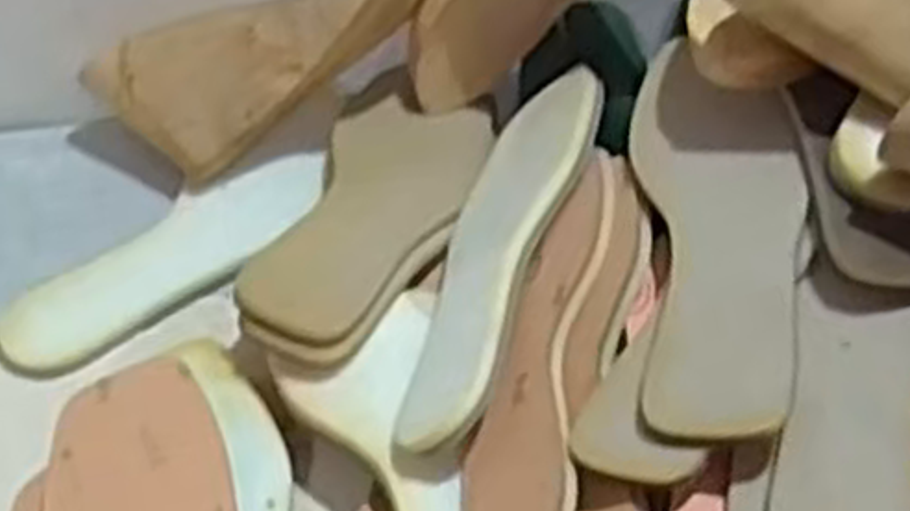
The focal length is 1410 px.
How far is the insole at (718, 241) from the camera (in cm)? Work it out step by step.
Endpoints: (683, 38), (703, 444)
Actual size ≈ 18.0 cm
Apparent size = √((703 - 683)² + (444 - 38)²) = 406 px
Depth = focal length × actual size / apparent size = 1410 × 18.0 / 406 = 62.5 cm
